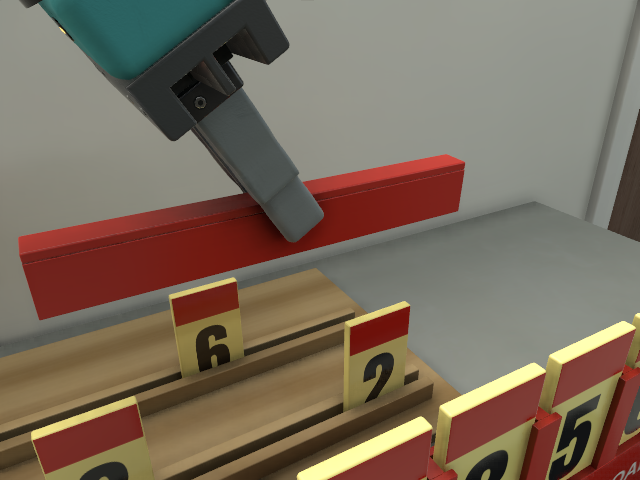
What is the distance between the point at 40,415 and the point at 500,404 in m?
0.276

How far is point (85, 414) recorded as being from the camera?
22.7cm

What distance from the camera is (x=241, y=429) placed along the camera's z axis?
12.43 inches

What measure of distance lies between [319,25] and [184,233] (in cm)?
30.0

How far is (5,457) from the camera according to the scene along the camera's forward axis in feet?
0.946

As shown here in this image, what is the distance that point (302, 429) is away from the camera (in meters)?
0.308

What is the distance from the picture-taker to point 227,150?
190 mm

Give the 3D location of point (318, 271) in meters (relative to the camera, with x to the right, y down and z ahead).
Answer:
(-0.001, 0.031, 0.493)

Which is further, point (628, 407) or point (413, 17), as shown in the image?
point (413, 17)

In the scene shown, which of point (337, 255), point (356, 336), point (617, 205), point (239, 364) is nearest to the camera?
point (356, 336)

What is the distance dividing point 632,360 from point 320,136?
0.338 metres

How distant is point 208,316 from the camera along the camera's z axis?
13.01 inches

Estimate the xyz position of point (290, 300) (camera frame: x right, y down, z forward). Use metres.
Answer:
(-0.026, 0.054, 0.447)

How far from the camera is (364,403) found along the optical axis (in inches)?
12.43

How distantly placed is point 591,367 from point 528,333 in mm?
237

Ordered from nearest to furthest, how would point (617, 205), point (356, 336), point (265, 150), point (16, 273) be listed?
point (265, 150), point (356, 336), point (16, 273), point (617, 205)

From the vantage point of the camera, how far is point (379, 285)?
0.485 meters

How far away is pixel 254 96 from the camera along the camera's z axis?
437mm

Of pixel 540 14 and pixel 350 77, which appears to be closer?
pixel 350 77

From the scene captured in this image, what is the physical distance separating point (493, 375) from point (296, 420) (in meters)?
0.157

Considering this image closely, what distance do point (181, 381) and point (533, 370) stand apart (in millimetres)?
236

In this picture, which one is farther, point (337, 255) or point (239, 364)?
point (337, 255)

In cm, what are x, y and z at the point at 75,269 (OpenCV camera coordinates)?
(-9.4, 1.1, 19.5)
